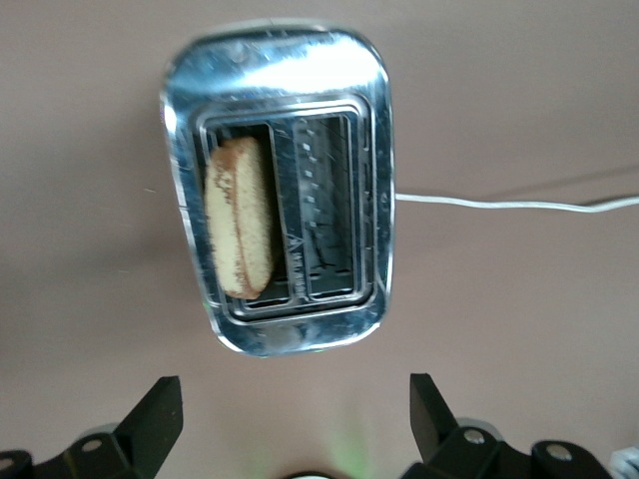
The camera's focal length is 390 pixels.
I need the length of the bread. Answer in centimetres. Digits only.
10.6
What's the camera depth reading for the bread (centimetres)? Digits only.
24.1
